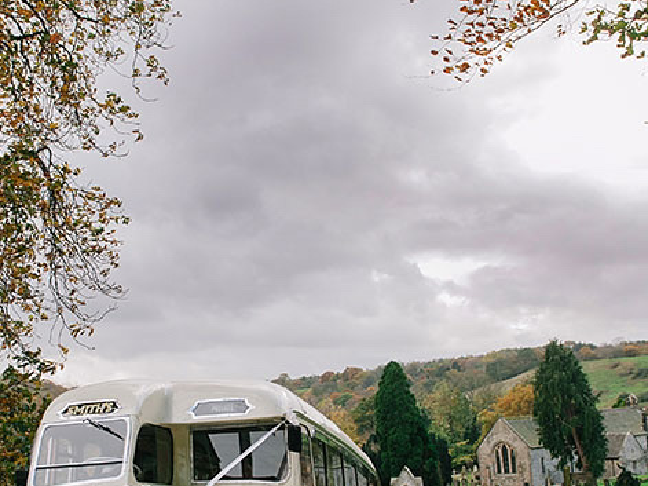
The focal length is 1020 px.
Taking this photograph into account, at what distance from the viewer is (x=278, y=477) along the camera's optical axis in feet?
36.0

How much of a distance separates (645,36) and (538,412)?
67133 mm

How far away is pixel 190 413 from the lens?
11.1 m

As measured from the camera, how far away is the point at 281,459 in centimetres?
1106

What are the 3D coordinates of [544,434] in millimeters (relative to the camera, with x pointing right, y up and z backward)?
(15884, -13821, -73318)

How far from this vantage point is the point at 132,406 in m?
10.6

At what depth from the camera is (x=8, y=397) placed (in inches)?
623

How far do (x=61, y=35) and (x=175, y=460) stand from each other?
8.79 meters

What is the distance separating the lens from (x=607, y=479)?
78.2 m

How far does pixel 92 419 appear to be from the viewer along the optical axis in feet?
34.3

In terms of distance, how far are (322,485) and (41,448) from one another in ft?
11.3

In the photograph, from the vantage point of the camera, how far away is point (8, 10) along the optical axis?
50.8ft

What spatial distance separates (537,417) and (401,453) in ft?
37.3

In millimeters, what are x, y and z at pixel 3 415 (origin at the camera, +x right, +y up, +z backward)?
(-4958, -2662, -15676)

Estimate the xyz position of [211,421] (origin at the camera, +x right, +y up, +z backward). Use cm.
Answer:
(-124, -197, -1116)

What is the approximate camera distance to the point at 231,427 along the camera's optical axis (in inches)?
443
